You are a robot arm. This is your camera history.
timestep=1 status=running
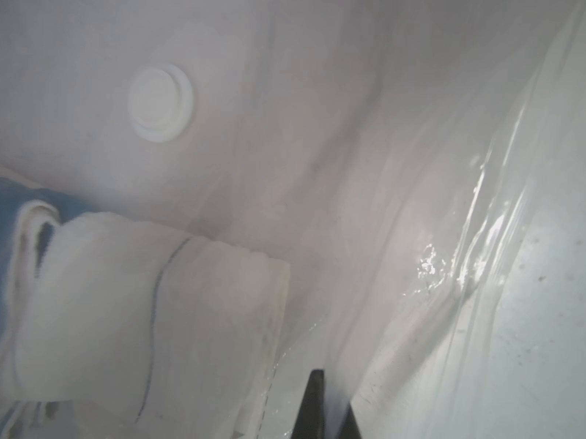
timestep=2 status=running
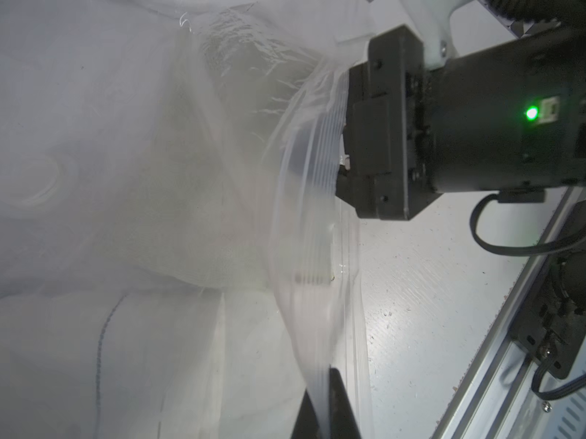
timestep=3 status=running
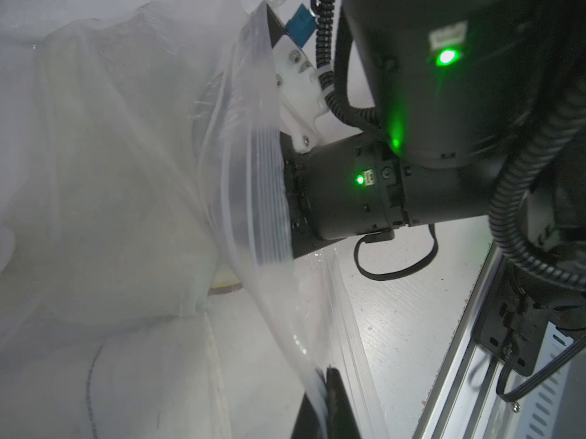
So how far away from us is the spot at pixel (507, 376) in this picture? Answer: approximately 214 millimetres
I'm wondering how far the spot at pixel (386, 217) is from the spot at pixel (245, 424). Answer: approximately 194 millimetres
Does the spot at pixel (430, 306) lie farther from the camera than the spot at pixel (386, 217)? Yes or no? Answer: yes
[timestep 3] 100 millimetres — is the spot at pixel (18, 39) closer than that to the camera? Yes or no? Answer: no
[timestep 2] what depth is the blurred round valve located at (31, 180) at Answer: approximately 214 millimetres
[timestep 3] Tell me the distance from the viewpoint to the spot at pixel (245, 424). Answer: approximately 198 millimetres
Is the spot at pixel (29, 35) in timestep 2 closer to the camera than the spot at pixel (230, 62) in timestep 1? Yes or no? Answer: no
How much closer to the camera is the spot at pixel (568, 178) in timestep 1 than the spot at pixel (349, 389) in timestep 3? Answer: 93 millimetres
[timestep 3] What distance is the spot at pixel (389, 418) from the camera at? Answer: approximately 216 millimetres
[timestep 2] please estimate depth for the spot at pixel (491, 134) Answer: approximately 94 millimetres
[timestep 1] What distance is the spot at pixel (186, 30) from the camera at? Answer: approximately 177 millimetres
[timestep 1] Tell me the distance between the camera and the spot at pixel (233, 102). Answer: approximately 168 millimetres
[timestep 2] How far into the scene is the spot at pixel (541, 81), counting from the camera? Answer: approximately 83 millimetres
